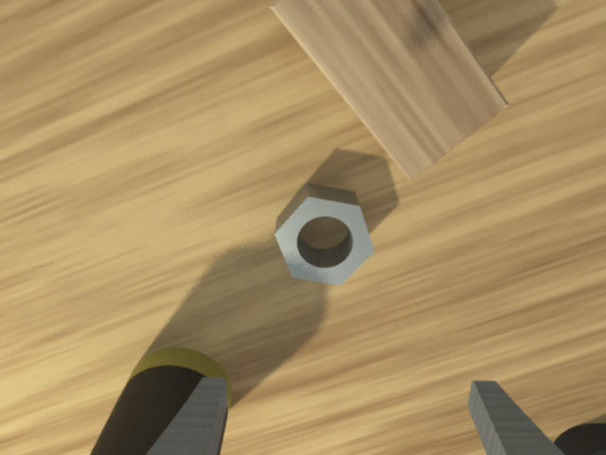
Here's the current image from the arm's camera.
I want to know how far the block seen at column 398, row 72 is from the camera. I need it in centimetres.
17.0 cm.
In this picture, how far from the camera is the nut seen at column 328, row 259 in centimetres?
I'd say 22.6 cm.
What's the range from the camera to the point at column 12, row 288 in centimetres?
I'd say 24.5 cm.
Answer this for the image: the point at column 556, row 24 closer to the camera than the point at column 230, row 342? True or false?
True
